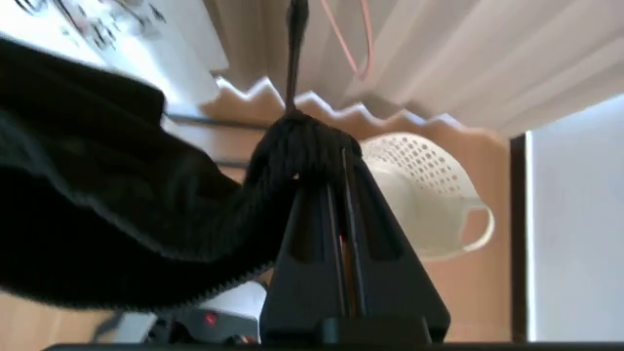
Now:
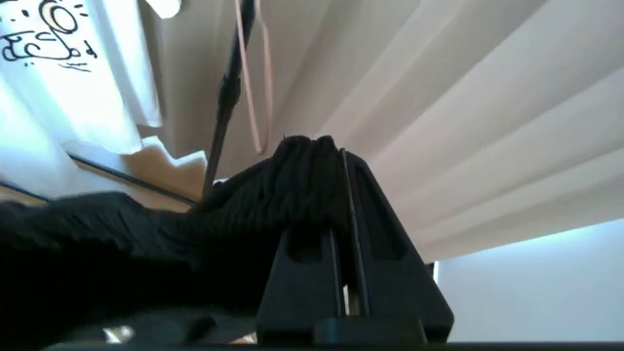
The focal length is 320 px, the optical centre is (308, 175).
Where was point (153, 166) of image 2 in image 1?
[227, 105]
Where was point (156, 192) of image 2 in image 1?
[239, 127]
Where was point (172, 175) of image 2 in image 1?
[246, 109]
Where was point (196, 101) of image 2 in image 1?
[251, 31]
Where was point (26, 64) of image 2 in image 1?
[114, 48]
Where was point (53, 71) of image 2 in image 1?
[134, 48]
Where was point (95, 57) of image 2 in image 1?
[164, 21]
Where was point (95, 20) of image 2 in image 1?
out of view
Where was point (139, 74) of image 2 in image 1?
[200, 23]
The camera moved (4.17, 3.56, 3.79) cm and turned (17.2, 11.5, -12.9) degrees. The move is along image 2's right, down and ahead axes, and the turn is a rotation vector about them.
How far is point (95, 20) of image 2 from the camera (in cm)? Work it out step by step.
In image 1: out of view, so can't triangulate
Estimated depth ≈ 51.0 cm
